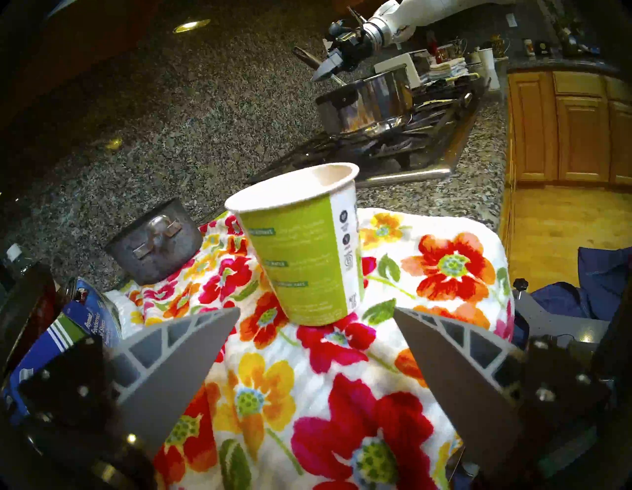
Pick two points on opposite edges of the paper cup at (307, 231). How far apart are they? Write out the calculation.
Physical size: about 11.8 cm
Endpoints: (286, 173), (340, 318)
Size in the image = sqrt((340 - 286)^2 + (318 - 173)^2) = 155 px
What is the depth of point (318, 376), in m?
0.14
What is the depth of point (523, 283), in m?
0.85
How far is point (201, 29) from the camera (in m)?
0.54
